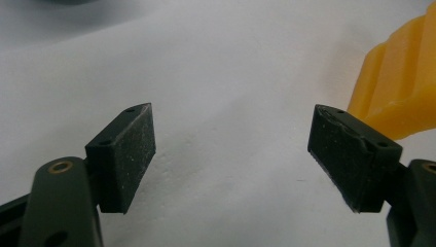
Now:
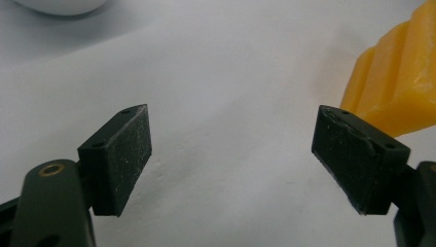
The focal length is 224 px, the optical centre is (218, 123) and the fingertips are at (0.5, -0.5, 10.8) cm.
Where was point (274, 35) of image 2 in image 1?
[282, 28]
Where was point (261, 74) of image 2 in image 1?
[269, 68]
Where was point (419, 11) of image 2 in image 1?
[433, 6]
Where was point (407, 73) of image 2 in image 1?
[427, 67]
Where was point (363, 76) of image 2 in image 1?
[374, 72]
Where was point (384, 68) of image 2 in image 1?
[399, 63]
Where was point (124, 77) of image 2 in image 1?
[127, 69]
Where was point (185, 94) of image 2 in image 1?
[191, 89]
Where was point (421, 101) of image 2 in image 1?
out of view
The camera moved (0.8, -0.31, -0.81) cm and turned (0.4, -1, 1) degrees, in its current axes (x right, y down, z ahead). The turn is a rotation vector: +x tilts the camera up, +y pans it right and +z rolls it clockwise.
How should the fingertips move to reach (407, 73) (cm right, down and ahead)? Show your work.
Match in image 1: (427, 67)
Lens distortion: small
With the camera's turn undone = (427, 67) rotated by (-0.4, 1, -1) degrees = (433, 64)
Disparity in x = 433 - 407 = 26 px
Pixels from centre = 433 - 218 = 215 px
Depth = (focal length × move right - pixels from centre × move ahead) / disparity = (224 × 0.8 - 215 × (-0.81)) / 26 = (179.2 - (-174.15)) / 26 = 353.35 / 26 = 13.6 cm
Right of the camera = (x - centre x) × depth / focal length = (407 - 218) × 13.6 / 224 = 11.5 cm
Down from the camera = (y - centre y) × depth / focal length = (73 - 123) × 13.6 / 224 = -3.0 cm
Offset = (right, down, depth) - fingertips = (11.5, -3.0, 13.6) - (0.5, -0.5, 10.8) = (11.0, -2.5, 2.8) cm
Between the fingers? no
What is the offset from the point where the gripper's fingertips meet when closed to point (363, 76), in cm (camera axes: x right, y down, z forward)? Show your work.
Match in image 1: (374, 72)
Lens distortion: small
With the camera's turn undone = (374, 72) rotated by (-0.4, 1, -1) degrees = (379, 70)
Disparity in x = 379 - 363 = 16 px
Pixels from centre = 379 - 218 = 161 px
Depth = (focal length × move right - pixels from centre × move ahead) / disparity = (224 × 0.8 - 161 × (-0.81)) / 16 = (179.2 - (-130.41)) / 16 = 309.61 / 16 = 19.4 cm
Right of the camera ≈ 12.8 cm
Down from the camera ≈ -4.1 cm
Offset = (right, down, depth) - fingertips = (12.8, -4.1, 19.4) - (0.5, -0.5, 10.8) = (12.3, -3.6, 8.6) cm
Between the fingers? no
